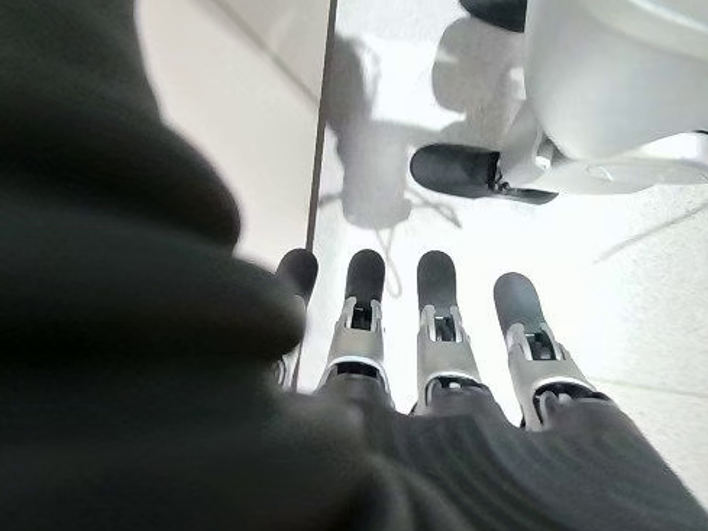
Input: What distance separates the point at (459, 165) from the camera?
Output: 513 mm
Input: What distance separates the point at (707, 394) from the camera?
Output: 504 mm
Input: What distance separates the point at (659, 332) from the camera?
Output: 507 mm
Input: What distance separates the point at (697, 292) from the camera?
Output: 501 mm
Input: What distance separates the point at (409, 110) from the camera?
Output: 553 mm
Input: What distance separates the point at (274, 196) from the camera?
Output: 423 mm
